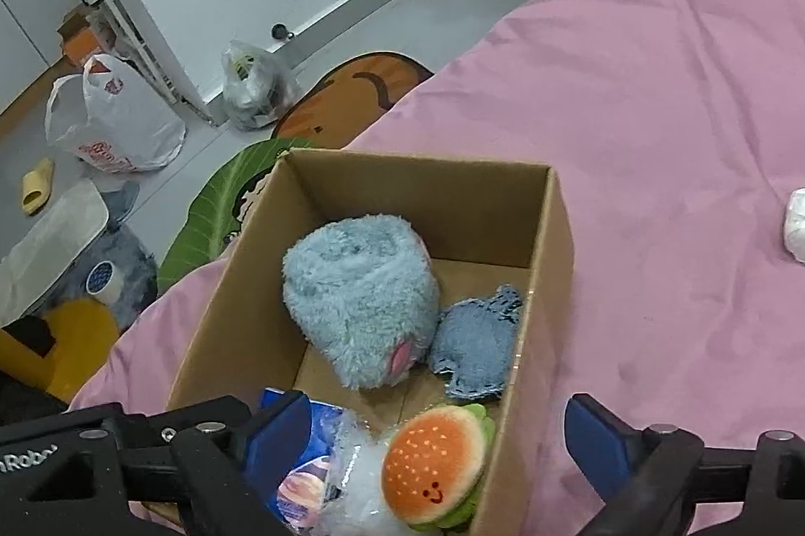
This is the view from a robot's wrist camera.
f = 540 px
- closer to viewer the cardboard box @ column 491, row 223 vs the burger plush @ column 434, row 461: burger plush
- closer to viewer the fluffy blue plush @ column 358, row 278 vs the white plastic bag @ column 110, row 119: fluffy blue plush
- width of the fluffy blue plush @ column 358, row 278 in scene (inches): 2.9
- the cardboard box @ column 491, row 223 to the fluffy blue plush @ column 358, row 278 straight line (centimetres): 8.1
